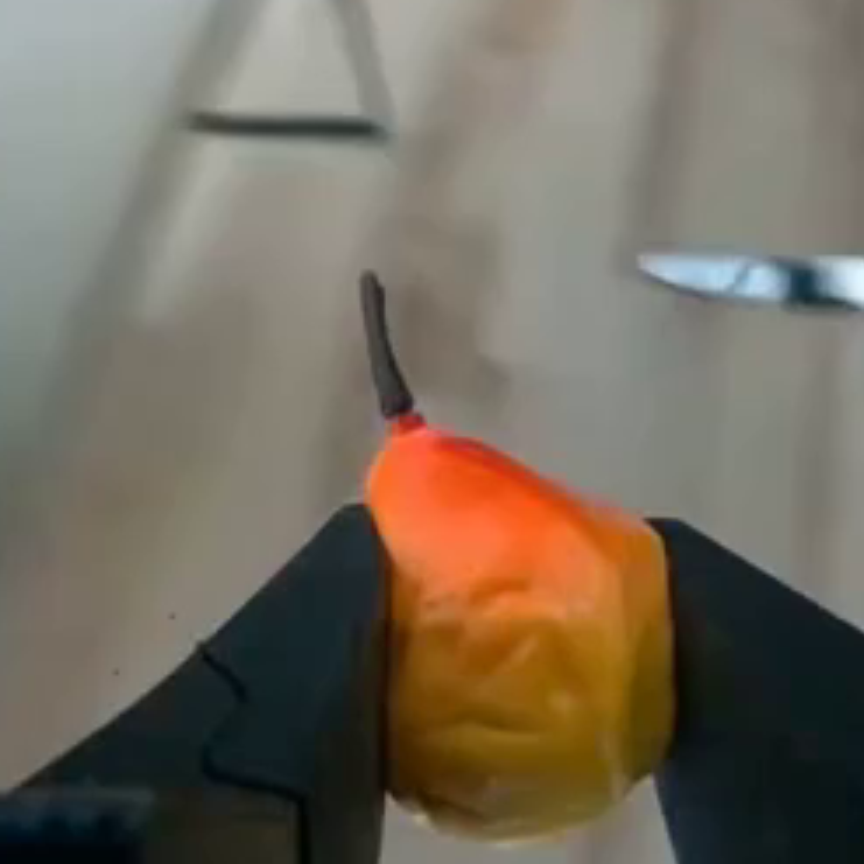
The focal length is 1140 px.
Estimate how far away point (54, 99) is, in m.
0.329
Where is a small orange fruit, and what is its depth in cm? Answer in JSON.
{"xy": [512, 641], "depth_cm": 8.8}
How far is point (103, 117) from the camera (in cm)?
32.0
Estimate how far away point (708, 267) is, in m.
0.442
